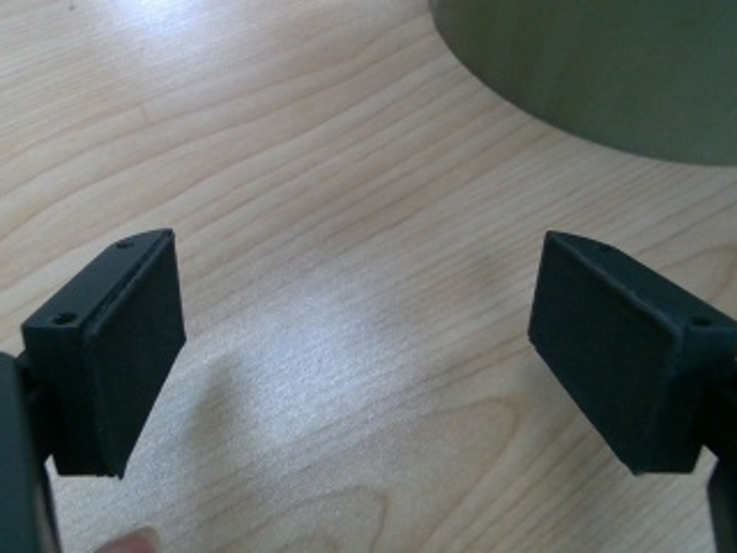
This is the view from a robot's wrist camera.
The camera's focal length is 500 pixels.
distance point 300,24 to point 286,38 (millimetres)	9
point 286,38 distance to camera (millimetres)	180
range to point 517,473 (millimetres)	110
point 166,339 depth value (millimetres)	94
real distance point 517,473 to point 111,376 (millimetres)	85
